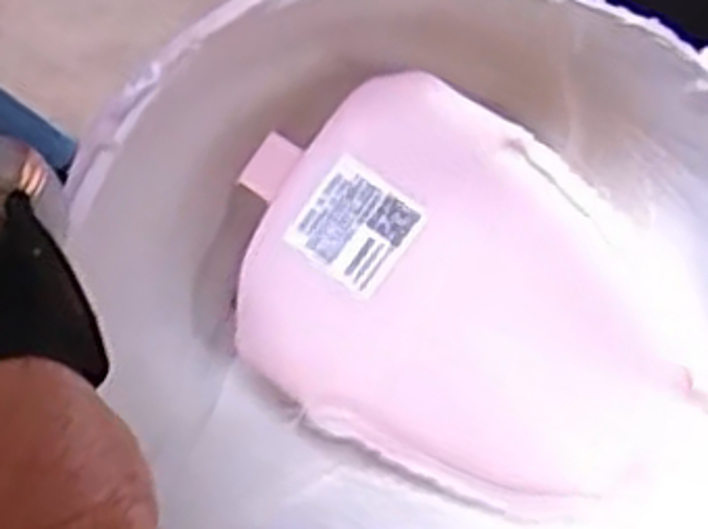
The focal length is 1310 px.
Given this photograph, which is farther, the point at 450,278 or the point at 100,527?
the point at 450,278

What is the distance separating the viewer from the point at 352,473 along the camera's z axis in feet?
1.03

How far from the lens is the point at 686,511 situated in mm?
275

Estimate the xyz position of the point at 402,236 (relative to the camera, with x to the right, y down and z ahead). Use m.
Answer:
(0.012, -0.007, 0.309)

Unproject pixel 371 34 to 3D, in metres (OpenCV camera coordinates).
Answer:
(0.004, -0.055, 0.308)

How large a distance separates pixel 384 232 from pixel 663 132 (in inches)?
2.71

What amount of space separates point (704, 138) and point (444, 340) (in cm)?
7.6

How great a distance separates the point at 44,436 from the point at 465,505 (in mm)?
121

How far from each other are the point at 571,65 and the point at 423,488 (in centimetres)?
10.2

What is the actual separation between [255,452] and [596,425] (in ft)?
0.28

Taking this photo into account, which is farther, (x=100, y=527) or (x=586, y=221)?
(x=586, y=221)

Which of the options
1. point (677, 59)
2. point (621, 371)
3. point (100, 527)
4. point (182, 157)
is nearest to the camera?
point (100, 527)

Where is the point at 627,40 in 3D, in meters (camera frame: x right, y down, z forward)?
(0.056, -0.046, 0.267)

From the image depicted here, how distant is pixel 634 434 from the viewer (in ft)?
0.94

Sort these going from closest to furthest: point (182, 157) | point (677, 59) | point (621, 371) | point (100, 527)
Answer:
point (100, 527) → point (677, 59) → point (621, 371) → point (182, 157)

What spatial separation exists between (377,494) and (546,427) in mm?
44

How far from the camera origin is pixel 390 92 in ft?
1.01

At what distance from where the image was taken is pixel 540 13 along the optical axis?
0.27 m

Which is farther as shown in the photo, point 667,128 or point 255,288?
point 255,288

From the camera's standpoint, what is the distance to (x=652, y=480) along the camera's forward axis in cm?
28.1

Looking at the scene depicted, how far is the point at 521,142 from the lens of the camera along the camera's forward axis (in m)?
0.30

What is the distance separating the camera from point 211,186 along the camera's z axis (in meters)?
0.34

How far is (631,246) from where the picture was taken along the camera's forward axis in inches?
11.45
